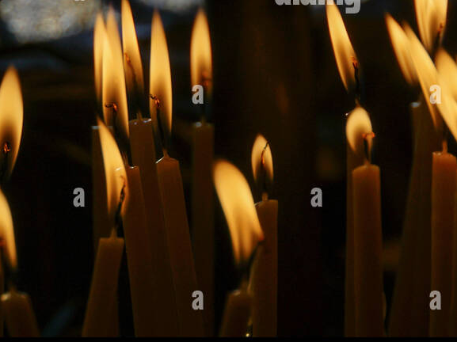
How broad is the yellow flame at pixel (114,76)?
6 mm
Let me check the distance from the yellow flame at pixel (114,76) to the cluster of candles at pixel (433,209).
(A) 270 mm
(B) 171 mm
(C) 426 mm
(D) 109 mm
D
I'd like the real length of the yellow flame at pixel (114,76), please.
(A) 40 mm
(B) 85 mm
A
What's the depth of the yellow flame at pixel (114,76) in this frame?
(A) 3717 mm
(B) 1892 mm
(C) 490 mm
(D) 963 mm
C
